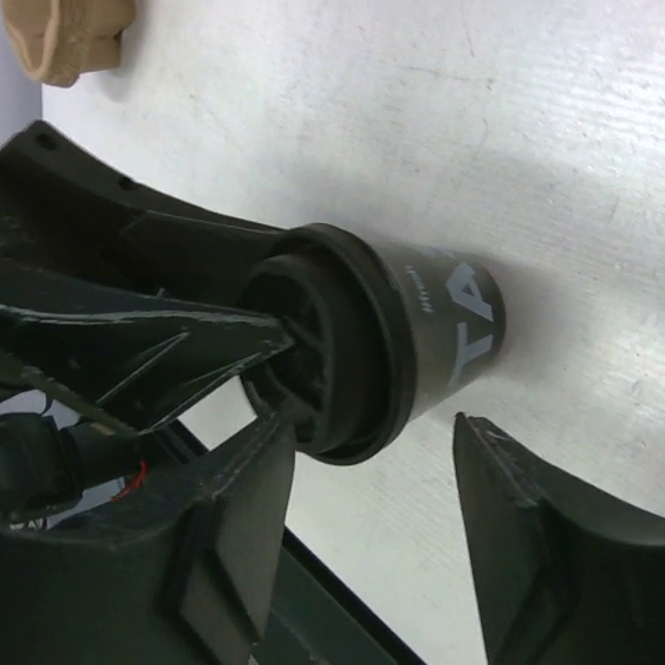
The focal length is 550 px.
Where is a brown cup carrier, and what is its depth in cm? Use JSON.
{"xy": [63, 40], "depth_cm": 38.8}
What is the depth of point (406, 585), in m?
0.325
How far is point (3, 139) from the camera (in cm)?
60.7
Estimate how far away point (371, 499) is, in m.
0.333
